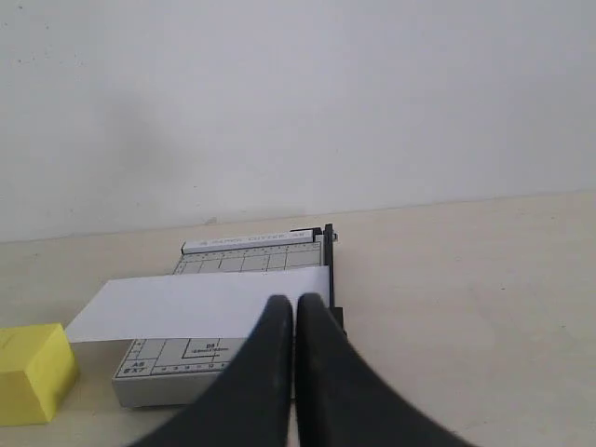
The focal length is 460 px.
If the camera swivels sideways, in which direction, left or right, does the yellow cube at (38, 363) get centred before it is lost?
Left

If you stood where the camera is, facing the same way, which way, right or left, would you turn your head to look straight at the yellow cube at (38, 363)?
Left

